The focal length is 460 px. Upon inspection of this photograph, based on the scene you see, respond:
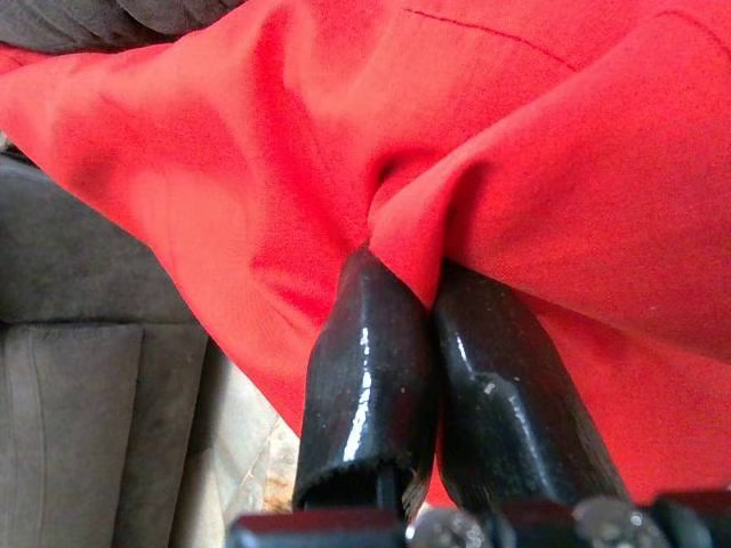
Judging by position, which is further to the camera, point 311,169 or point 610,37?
point 311,169

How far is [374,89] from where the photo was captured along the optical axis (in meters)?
0.08

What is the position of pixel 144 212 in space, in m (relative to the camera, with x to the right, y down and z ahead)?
(-0.084, -0.021, 0.176)

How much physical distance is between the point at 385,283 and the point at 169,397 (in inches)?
37.19

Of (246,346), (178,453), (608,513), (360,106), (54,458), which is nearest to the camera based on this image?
(608,513)

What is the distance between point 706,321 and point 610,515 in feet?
0.10

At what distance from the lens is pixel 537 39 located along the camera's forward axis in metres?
0.07

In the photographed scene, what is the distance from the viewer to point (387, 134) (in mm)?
77

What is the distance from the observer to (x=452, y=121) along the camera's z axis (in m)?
0.07

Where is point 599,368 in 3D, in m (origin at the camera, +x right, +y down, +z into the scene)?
(0.047, 0.020, 0.092)

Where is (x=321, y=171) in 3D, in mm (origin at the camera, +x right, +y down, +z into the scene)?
(-9, -20, 97)

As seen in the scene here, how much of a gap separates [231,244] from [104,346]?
0.81m

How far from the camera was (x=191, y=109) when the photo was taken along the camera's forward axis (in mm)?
112

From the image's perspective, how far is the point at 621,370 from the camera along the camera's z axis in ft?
0.30

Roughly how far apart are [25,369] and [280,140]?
857mm

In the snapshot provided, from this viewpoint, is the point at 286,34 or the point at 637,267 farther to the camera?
the point at 286,34

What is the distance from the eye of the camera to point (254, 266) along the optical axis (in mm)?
113

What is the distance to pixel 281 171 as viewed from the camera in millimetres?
99

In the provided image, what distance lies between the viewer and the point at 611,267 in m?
0.06

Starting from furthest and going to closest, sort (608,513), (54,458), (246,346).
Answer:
(54,458), (246,346), (608,513)

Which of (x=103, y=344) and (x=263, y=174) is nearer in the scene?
(x=263, y=174)

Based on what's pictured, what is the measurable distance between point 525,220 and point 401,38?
40 mm

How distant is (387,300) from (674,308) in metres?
0.04
